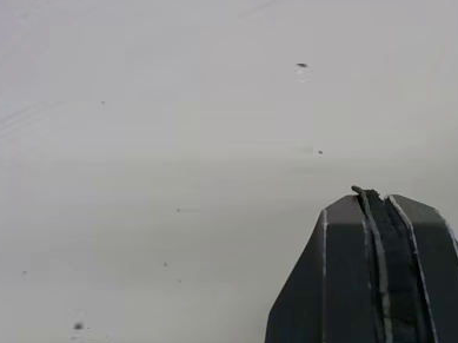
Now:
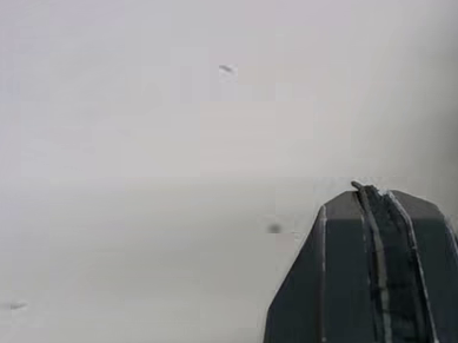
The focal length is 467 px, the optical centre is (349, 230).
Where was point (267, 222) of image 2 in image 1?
hidden
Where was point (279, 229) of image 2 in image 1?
hidden
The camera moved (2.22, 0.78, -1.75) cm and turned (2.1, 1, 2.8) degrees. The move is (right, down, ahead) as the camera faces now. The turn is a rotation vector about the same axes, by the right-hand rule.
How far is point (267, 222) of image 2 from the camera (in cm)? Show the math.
Same point in image 1: hidden, so can't triangulate
Depth ≈ 12.6 cm
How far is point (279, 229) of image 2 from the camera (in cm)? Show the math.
Same point in image 1: hidden, so can't triangulate
Depth ≈ 12.4 cm
